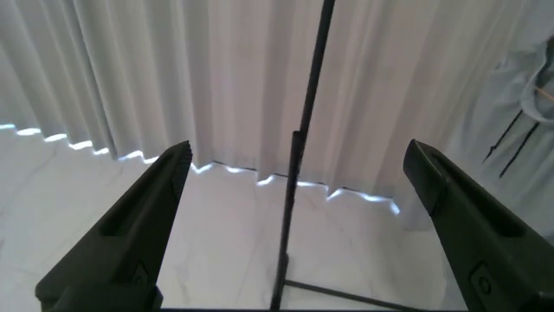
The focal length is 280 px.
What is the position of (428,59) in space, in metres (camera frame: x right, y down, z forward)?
(0.639, -0.410, 1.157)

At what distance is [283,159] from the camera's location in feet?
5.42

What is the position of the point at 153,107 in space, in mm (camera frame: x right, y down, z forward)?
(-664, -273, 1523)

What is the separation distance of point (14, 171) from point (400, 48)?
81.17 inches

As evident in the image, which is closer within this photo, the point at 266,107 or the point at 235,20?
the point at 235,20

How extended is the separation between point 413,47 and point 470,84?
281 millimetres

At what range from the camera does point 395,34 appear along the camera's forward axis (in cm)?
114.0

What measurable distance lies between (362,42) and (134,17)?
1015 mm

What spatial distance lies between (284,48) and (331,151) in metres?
0.59

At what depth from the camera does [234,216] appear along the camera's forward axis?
143.0cm

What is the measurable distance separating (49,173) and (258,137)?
1.18 m

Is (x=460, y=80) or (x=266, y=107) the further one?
(x=266, y=107)

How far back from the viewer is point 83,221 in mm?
1306

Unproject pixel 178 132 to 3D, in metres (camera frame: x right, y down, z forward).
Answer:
(-0.552, -0.147, 1.601)

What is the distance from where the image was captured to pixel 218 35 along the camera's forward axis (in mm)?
1290

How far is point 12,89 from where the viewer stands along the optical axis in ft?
5.44

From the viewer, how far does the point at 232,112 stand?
59.78 inches

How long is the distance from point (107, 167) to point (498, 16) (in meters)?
1.97

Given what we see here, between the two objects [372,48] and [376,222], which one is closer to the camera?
[372,48]

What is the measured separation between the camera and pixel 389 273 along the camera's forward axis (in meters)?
1.25

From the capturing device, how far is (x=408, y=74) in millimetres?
1218
